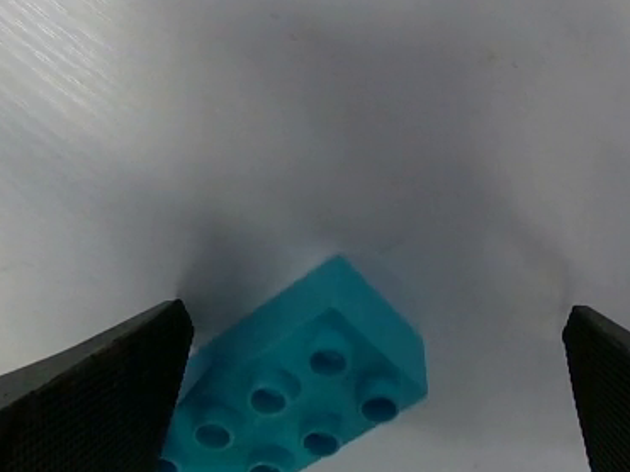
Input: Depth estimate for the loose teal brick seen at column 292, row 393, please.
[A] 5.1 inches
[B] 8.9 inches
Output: A
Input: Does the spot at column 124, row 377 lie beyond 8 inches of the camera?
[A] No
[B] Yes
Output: A
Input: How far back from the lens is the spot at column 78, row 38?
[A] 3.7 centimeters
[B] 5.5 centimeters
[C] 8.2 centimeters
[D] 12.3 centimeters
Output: D
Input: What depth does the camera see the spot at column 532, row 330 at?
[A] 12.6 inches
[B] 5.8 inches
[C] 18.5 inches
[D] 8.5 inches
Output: B
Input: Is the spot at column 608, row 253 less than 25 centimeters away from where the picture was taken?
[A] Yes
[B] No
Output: A
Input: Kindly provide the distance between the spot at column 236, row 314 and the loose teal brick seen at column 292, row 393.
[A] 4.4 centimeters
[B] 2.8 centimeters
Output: B
